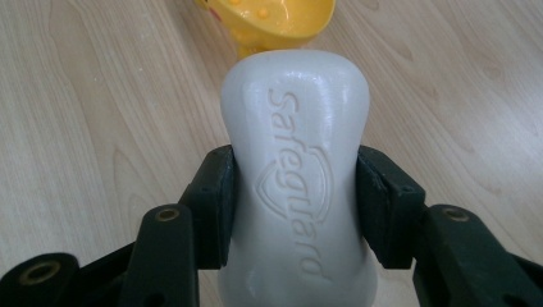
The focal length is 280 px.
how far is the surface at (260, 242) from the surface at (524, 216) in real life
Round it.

approx 8 inches

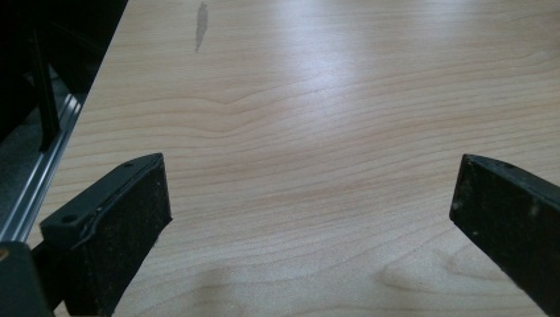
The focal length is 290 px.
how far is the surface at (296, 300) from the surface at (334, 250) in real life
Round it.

approx 1 inch

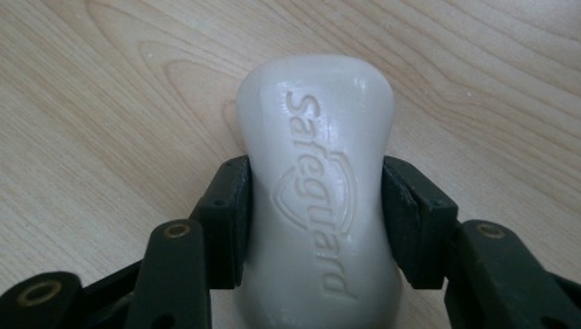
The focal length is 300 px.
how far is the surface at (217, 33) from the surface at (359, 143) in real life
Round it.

approx 3 inches

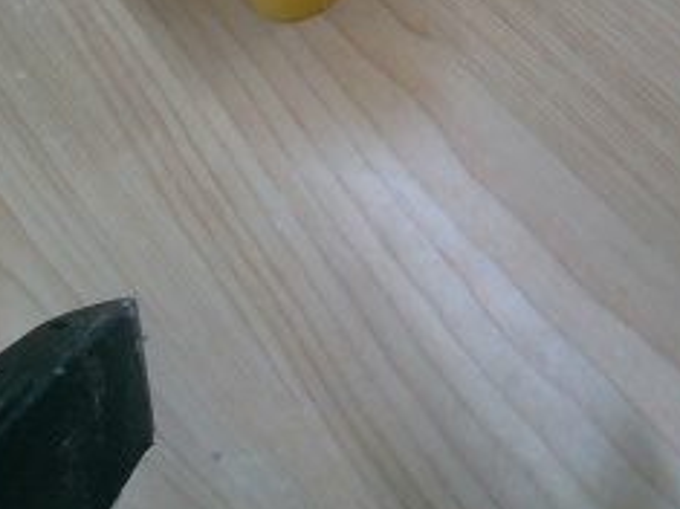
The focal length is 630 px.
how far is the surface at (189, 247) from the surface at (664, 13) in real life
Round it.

approx 6 inches

